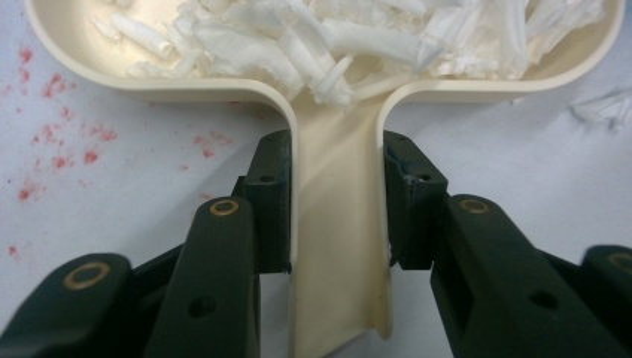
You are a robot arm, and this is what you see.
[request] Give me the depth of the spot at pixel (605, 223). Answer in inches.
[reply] around 4.6 inches
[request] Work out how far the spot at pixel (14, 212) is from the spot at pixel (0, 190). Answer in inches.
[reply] around 0.4 inches
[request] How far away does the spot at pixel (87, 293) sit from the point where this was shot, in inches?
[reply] around 1.7 inches
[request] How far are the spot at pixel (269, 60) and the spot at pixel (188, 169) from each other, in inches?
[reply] around 1.9 inches
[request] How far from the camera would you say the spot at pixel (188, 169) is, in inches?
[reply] around 4.4 inches
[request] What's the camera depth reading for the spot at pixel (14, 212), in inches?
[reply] around 4.3 inches
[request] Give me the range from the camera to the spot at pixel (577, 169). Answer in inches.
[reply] around 4.6 inches
